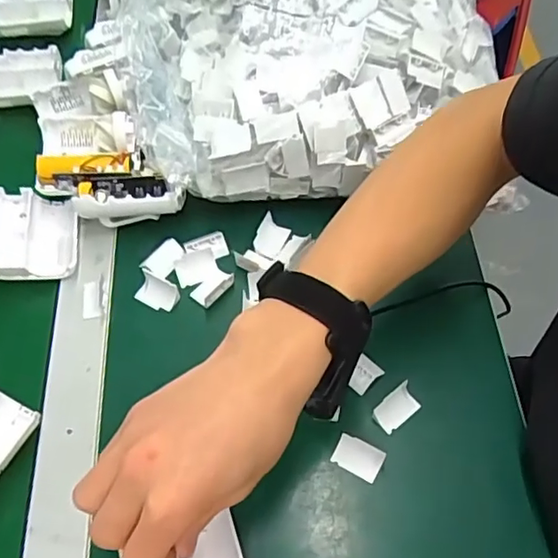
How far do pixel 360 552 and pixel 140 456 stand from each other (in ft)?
0.53

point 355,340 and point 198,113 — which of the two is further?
point 198,113

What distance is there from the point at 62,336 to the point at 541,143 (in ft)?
1.14

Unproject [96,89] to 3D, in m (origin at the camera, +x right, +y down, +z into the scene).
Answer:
(-0.152, -0.156, 0.507)

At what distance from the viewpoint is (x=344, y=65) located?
17.44 inches

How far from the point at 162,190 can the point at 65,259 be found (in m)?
0.10

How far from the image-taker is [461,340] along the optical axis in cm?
40.8

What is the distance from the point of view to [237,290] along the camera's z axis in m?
0.45

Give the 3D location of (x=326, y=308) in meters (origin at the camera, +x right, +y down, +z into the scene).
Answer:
(0.026, 0.017, 0.310)

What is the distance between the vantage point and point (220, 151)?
432 mm

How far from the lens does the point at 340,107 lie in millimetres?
436

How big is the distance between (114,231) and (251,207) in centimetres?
11.5

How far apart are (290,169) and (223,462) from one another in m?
0.25

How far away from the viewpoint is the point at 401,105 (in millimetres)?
456

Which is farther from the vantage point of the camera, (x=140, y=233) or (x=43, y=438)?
(x=140, y=233)

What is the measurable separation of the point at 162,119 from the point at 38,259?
148mm

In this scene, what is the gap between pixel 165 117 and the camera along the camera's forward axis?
1.554 feet

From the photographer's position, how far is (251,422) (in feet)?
0.91

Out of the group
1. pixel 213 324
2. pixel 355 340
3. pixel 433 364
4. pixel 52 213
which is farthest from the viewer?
pixel 52 213

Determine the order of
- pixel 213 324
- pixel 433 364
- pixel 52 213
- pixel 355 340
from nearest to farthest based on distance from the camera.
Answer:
pixel 355 340 → pixel 433 364 → pixel 213 324 → pixel 52 213

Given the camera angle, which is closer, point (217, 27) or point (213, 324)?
point (213, 324)

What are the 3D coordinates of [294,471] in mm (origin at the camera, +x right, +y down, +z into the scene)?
(10, 130, 366)

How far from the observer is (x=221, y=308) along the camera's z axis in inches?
17.67
